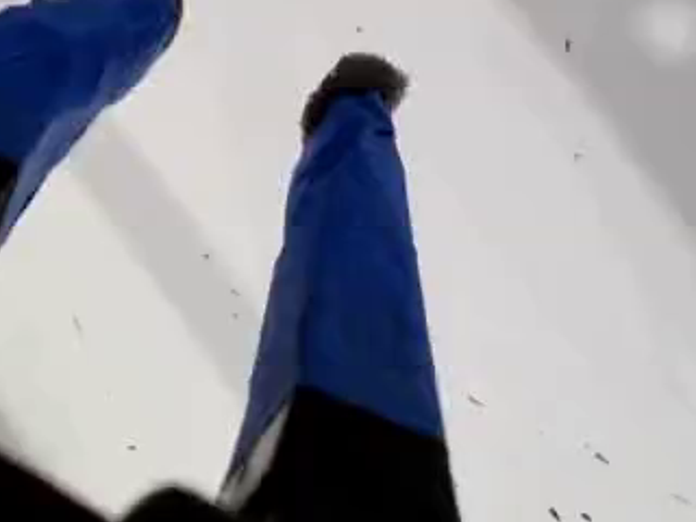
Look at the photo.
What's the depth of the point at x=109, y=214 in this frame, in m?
about 0.348m

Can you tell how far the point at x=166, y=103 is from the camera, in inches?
about 12.3in

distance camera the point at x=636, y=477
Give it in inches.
about 11.3in

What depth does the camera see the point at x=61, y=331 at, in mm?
about 393mm

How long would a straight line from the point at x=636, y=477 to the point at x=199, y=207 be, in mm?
about 145mm

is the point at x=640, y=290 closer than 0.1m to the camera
no

